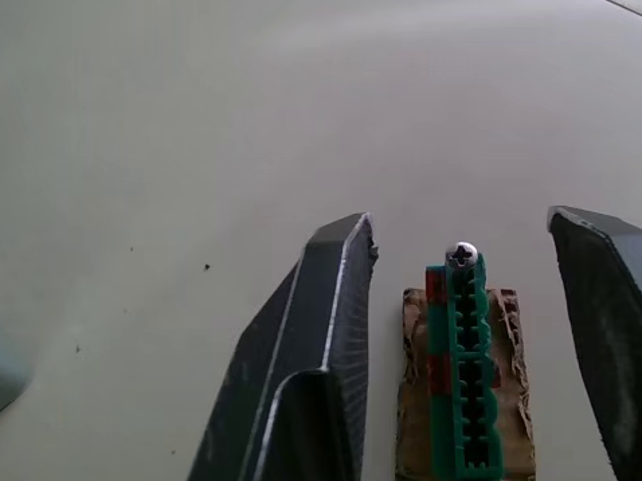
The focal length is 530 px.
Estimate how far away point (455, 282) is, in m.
0.114
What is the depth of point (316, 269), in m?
0.075
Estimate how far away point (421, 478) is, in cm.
10.5
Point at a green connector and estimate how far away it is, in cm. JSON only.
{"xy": [462, 368], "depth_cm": 10.5}
